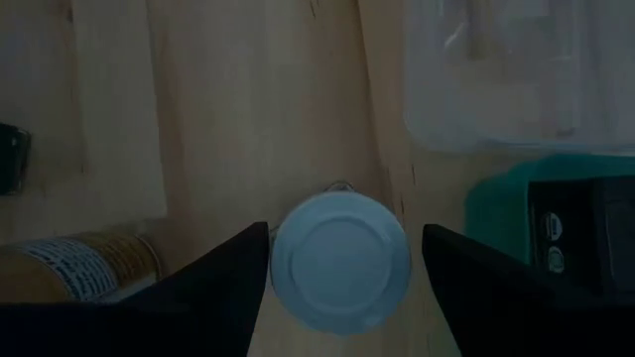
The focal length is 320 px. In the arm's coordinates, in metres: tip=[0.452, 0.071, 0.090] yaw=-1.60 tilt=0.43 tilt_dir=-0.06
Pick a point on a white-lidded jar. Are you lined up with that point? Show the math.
White-lidded jar: at (340, 263)
Going straight down, the gripper lands at: (352, 235)
Error right in the picture: about -0.005 m
Error up in the picture: about -0.006 m
Picture right, in the arm's axes = (cos(yaw), sin(yaw)) = (cos(-1.60), sin(-1.60)) = (-0.029, -1.000)
Picture up, in the arm's axes = (-sin(yaw), cos(yaw)) = (1.000, -0.029)
Move = error right * picture right + error up * picture up = -0.005 * (-0.029, -1.000) + (-0.006) * (1.000, -0.029) = (-0.006, 0.005) m
New position = tip + move = (0.452, 0.071) + (-0.006, 0.005) = (0.446, 0.076) m
Distance to move = sqrt((-0.006)^2 + 0.005^2) = 0.008 m
Lined up (within 0.02 m)? 0.008 < 0.02, so yes
